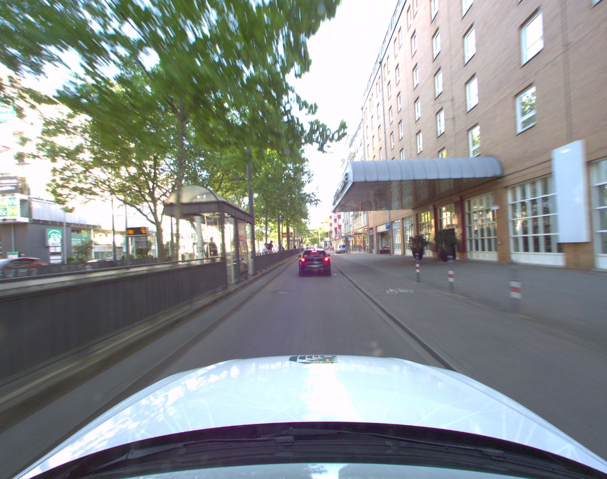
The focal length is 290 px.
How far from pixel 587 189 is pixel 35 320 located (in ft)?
47.7

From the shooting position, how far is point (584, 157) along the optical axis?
32.6 ft

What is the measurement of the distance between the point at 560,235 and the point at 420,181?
5984 mm

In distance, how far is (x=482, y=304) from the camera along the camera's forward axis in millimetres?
6533

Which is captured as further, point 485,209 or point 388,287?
point 485,209

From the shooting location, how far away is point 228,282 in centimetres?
872

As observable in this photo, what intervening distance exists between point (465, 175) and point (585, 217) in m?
5.16

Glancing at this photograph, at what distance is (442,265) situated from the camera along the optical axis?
15.9m

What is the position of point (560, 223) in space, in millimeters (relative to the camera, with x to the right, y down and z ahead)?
(9714, -579, 10811)

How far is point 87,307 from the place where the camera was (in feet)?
11.0

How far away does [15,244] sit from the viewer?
40986 mm

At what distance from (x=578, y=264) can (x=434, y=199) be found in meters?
12.1

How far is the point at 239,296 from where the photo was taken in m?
8.78

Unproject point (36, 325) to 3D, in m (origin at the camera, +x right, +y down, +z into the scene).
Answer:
(-2.47, 0.79, 2.75)

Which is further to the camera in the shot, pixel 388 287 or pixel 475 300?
pixel 388 287

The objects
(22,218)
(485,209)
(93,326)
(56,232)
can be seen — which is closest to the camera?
(93,326)

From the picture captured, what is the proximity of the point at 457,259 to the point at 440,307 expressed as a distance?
14.5 m

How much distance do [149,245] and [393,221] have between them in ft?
150

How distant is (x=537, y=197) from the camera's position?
12291 mm

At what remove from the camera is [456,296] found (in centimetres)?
760

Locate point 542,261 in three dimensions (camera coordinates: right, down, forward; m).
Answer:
(10.24, 0.94, 12.23)

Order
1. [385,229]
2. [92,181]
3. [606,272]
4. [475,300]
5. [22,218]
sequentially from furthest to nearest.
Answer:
[22,218] → [385,229] → [92,181] → [606,272] → [475,300]

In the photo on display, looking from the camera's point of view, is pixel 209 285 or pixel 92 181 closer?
pixel 209 285
